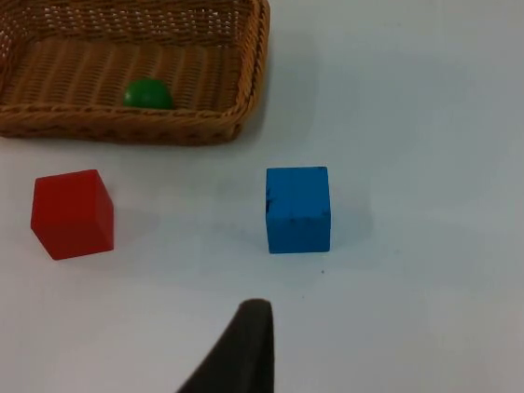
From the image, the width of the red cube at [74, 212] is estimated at 7 centimeters.
